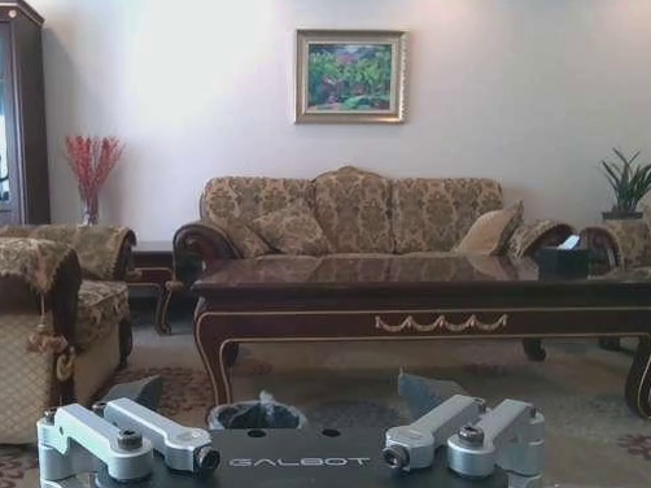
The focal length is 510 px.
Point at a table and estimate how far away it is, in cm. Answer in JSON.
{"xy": [436, 301], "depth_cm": 171.1}
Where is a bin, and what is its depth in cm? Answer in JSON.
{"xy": [257, 414], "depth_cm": 129.9}
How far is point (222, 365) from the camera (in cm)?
173.2
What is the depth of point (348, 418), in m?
1.82
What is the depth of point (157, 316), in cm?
299.6
